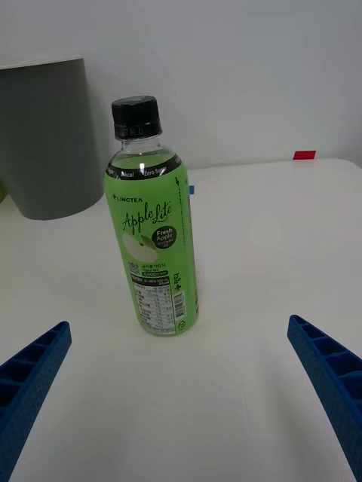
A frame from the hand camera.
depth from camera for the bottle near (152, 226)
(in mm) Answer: About 206 millimetres.
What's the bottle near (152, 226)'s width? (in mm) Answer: My estimate is 58 millimetres.
